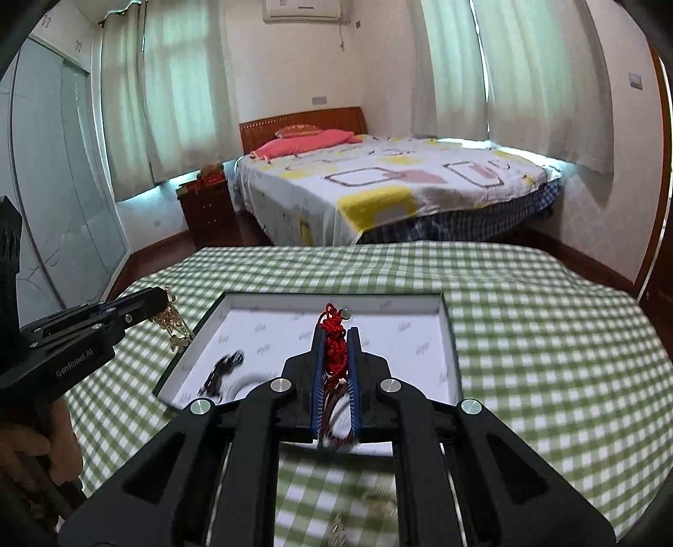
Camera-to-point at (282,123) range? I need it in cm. 224.0 cm
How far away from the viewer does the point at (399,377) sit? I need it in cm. 26.1 cm
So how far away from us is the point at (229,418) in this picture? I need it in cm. 6.1 cm
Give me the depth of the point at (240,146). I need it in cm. 208.4 cm
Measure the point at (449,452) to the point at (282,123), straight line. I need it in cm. 271.6 cm
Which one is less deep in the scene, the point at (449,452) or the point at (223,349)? the point at (449,452)
